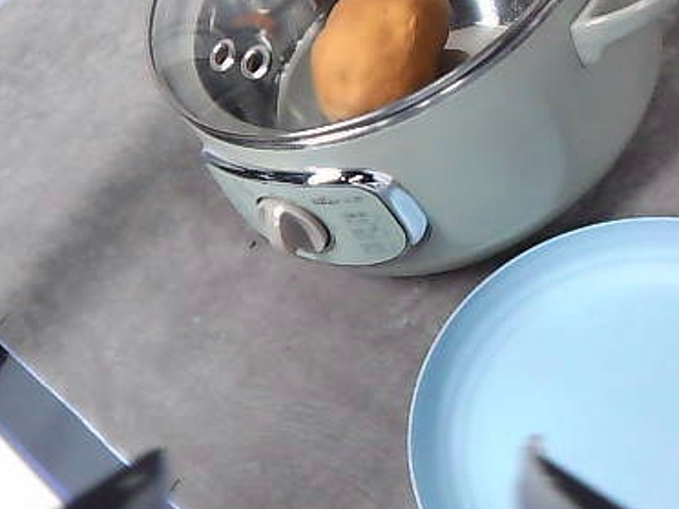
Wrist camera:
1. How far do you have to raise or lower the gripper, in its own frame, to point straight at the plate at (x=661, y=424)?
down 107 mm
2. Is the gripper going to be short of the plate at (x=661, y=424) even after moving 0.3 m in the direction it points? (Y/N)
N
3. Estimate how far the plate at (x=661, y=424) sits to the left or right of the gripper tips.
right 141 mm
